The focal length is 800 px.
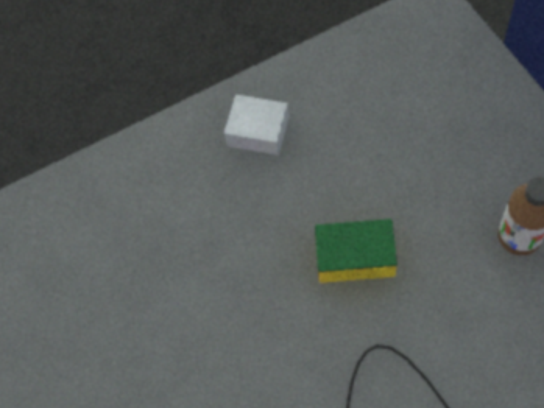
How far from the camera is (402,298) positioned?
0.94m

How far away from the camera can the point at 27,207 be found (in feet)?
3.42

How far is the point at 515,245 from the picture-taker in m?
0.93

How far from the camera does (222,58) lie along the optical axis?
6.618ft

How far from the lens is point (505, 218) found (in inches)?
35.93

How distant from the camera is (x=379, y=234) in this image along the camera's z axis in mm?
936

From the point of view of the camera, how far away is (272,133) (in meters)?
1.02
